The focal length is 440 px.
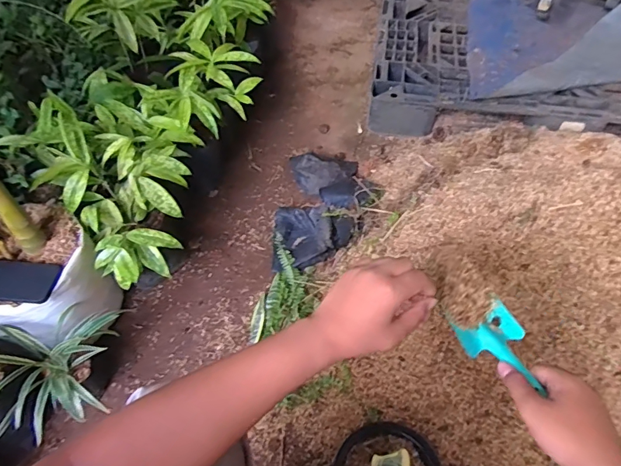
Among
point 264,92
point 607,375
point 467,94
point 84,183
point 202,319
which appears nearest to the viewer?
point 607,375

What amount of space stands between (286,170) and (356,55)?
571mm

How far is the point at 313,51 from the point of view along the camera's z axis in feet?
4.912

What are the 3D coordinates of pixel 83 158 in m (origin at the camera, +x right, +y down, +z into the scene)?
(-0.427, -0.140, 0.831)

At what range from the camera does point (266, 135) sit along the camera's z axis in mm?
1254

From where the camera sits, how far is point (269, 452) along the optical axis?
0.804 meters

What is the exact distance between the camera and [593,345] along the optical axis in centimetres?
74.5

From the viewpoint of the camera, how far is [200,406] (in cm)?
37.6

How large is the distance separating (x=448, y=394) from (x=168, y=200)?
64.4cm

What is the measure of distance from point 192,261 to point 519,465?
76.6cm

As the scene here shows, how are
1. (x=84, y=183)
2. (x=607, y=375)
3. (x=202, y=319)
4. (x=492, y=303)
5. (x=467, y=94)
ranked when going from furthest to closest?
1. (x=467, y=94)
2. (x=202, y=319)
3. (x=84, y=183)
4. (x=607, y=375)
5. (x=492, y=303)

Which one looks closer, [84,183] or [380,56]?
[84,183]

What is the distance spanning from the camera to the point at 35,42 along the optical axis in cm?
109.3

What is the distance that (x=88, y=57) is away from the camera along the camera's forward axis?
3.702ft

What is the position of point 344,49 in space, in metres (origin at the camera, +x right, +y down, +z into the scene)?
(0.116, -0.634, 1.504)

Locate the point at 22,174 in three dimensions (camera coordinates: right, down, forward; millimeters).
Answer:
(-633, -128, 976)

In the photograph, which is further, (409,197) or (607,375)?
(409,197)

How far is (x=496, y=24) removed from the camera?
53.28 inches

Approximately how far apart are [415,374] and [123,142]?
703 millimetres

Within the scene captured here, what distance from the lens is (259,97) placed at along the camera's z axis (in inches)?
52.80

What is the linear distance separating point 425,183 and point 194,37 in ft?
2.153

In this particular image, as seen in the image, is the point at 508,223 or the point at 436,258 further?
the point at 508,223

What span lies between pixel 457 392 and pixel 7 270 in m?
0.825
